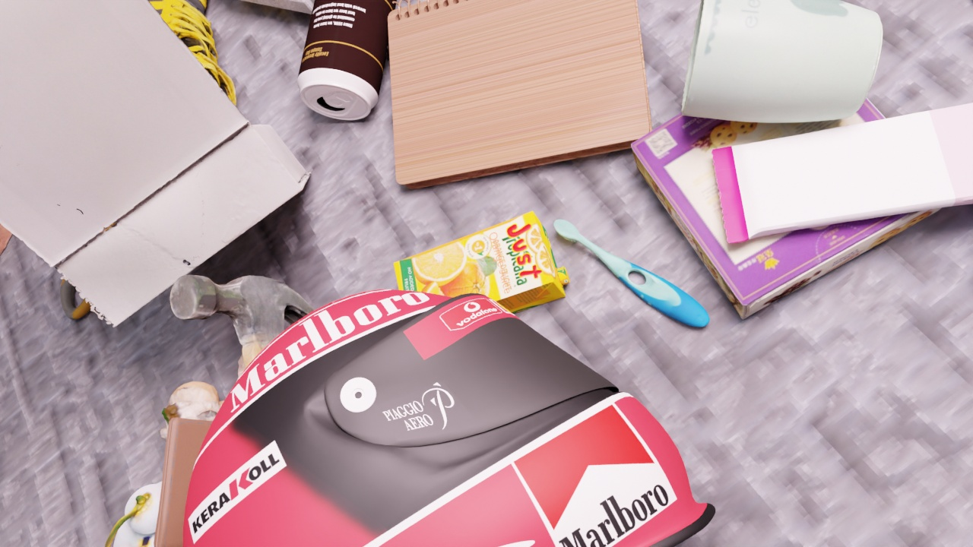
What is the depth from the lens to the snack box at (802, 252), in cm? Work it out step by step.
Edge pixels: (679, 230), (882, 114)
Actual span across the line of sight: about 16.1 cm
Span in the image = sqrt((882 - 679)^2 + (230 - 114)^2) = 234 px
Focal length: about 700 px
Distance = focal length * actual span / span in the image = 700 * 16.1 / 234 = 48.2 cm
